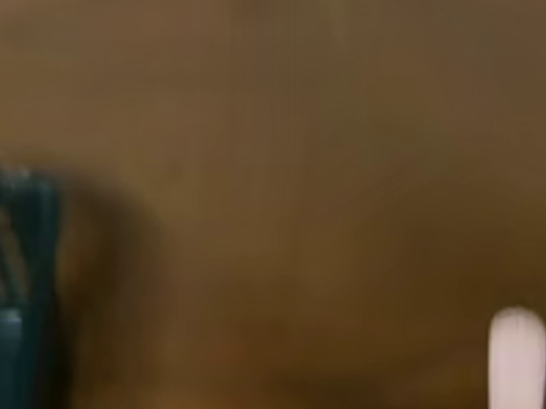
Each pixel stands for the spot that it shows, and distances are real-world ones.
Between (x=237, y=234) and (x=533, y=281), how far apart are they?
0.423 feet

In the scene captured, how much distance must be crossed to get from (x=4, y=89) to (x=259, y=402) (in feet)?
0.760

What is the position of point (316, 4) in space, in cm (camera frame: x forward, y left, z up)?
(51.5, -2.2, 11.0)

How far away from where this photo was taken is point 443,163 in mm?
441

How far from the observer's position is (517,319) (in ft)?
1.256

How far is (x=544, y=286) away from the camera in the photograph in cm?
39.7

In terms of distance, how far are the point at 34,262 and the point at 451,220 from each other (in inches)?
7.55

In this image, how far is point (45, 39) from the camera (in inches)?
19.67

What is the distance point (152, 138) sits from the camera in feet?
1.481

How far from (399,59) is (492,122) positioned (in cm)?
6.1

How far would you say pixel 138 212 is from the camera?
42.2 cm

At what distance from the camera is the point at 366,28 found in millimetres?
501

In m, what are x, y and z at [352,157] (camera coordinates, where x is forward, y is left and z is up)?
(0.443, -0.036, 0.022)

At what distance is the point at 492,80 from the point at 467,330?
0.490ft

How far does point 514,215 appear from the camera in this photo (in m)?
0.421

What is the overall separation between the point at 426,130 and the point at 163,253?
144mm

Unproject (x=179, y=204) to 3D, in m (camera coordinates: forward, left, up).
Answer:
(0.425, 0.045, 0.000)

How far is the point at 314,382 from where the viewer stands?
14.42 inches
